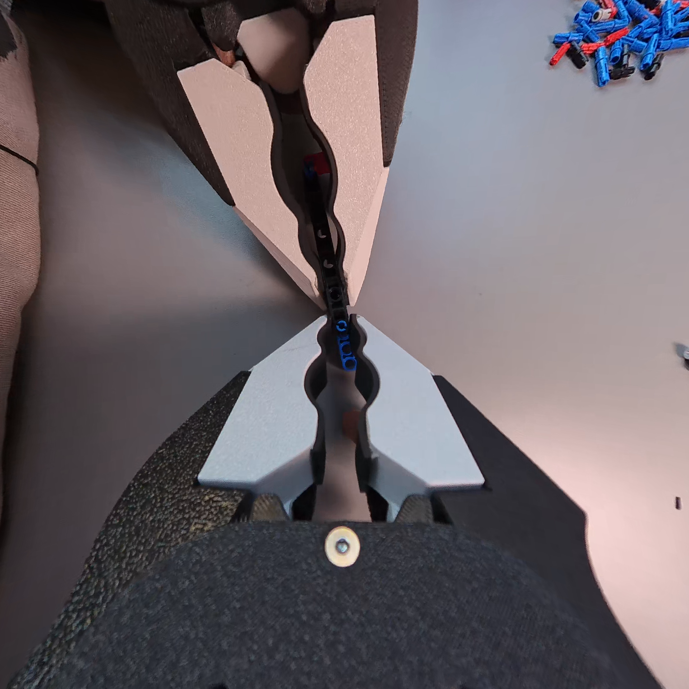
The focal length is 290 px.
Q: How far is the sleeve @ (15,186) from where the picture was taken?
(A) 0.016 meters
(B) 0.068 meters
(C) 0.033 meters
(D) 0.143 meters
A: (D) 0.143 meters
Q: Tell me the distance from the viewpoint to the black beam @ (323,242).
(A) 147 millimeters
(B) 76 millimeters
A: (A) 147 millimeters
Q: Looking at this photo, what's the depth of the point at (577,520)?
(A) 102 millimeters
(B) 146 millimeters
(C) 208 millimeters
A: (B) 146 millimeters
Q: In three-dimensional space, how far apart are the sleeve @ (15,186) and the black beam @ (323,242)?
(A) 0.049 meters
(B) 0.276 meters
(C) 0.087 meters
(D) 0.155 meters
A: (D) 0.155 meters
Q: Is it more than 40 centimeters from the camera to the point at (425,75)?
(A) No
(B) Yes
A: (A) No
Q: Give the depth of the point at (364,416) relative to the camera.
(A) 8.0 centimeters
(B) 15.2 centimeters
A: (A) 8.0 centimeters
